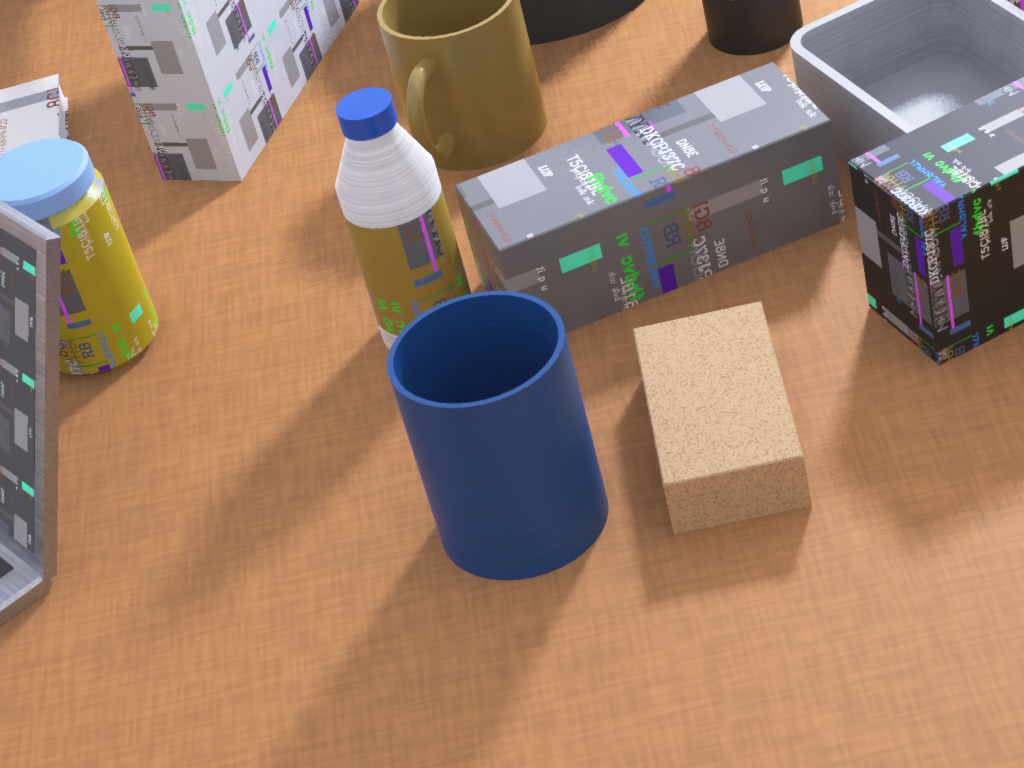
I'd like to know the width of the box at 720,418.
Answer: roughly 2.6 inches
Depth reading at the bottle at 395,214?
Answer: The depth is 46.9 inches.
I'd like the distance from the camera to the mug at 464,78.
Answer: Somewhere near 52.9 inches.
